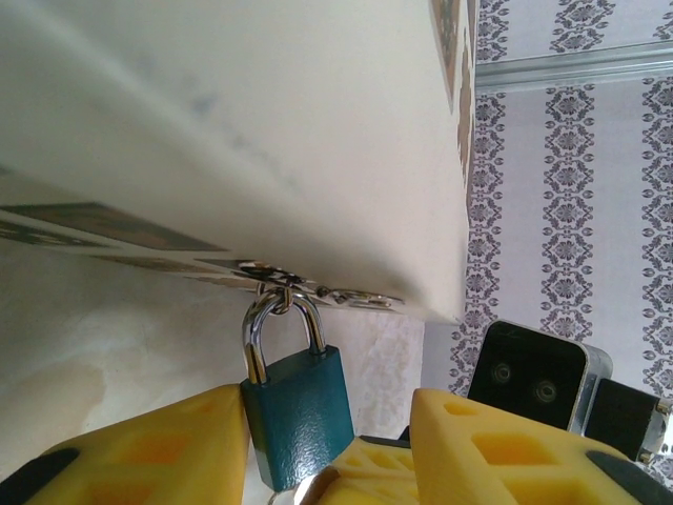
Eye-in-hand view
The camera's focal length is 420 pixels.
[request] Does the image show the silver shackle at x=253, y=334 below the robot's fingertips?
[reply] no
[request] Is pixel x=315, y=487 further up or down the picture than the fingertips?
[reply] down
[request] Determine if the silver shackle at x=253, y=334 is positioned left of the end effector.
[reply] yes
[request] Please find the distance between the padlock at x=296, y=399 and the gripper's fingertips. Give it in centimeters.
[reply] 1.0 centimeters
